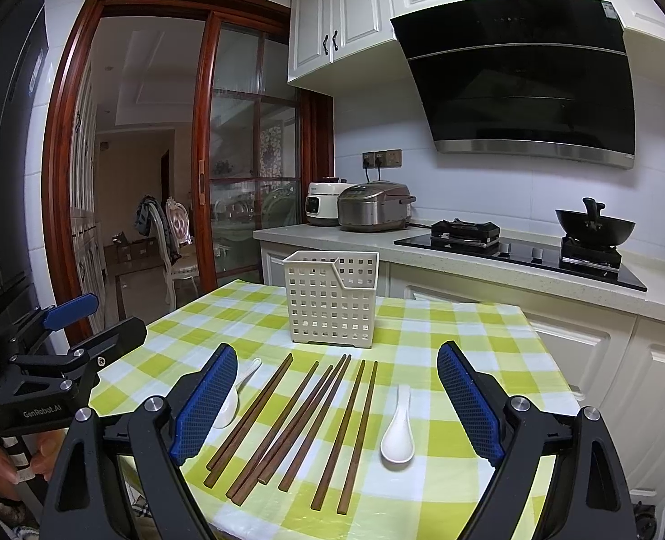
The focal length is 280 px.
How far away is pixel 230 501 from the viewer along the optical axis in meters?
0.178

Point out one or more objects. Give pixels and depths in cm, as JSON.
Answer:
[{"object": "slotted utensil holder", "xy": [331, 300], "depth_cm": 44.1}]

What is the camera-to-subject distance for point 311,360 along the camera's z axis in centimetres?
42.4

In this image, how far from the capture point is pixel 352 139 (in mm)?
1541

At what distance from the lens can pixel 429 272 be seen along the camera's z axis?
0.744m

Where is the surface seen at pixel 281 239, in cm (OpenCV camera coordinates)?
(-22.2, -13.1, 120.5)

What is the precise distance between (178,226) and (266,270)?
7.546 feet

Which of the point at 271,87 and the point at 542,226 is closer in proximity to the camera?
the point at 542,226

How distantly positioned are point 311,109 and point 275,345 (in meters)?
1.605

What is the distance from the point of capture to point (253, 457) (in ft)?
0.764

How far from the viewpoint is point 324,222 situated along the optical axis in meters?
1.394

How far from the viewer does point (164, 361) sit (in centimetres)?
39.7

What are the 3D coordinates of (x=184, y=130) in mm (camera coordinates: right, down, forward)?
(-2825, -2652, 4295)

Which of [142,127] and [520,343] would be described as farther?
[142,127]

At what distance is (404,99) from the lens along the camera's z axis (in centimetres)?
123.5

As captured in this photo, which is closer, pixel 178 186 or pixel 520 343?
pixel 520 343

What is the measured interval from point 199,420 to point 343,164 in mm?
1711

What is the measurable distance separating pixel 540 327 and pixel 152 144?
6.184 meters
